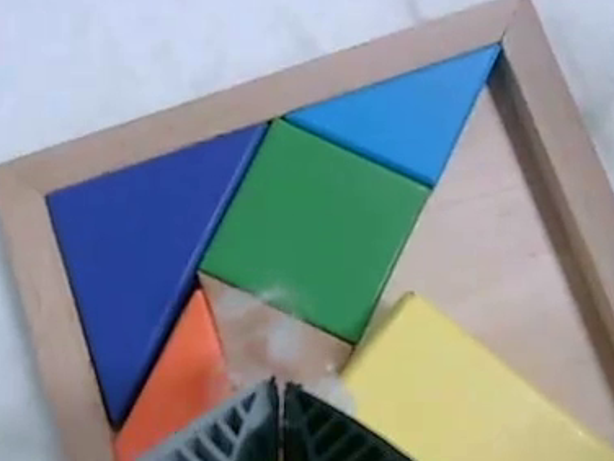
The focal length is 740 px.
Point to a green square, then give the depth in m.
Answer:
(315, 224), 0.142 m

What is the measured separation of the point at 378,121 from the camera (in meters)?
0.146

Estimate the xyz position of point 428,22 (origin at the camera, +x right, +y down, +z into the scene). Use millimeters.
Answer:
(24, -41, 150)

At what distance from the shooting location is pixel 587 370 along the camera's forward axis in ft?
0.466

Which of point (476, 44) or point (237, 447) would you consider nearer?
point (237, 447)

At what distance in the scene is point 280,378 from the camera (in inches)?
5.38

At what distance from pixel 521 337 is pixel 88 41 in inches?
4.23

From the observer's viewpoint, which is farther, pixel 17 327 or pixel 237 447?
pixel 17 327

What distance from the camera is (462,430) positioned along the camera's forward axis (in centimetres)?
13.1

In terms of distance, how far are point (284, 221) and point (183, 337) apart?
0.095 ft

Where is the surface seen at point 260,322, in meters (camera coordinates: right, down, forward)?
(-0.009, 0.017, 0.139)

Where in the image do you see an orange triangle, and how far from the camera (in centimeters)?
[173,394], 13.7 centimeters

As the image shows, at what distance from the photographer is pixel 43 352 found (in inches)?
5.49

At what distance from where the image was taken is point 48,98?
157mm

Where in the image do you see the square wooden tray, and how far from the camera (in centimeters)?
(591, 277), 14.3 centimeters

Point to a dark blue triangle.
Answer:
[141, 232]

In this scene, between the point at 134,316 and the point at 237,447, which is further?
the point at 134,316

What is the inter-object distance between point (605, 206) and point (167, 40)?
0.095 metres

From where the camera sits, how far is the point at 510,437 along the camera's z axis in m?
0.131

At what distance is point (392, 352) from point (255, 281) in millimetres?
29

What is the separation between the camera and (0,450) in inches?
5.63

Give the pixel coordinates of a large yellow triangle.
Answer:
(498,430)

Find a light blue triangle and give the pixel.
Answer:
(404, 111)
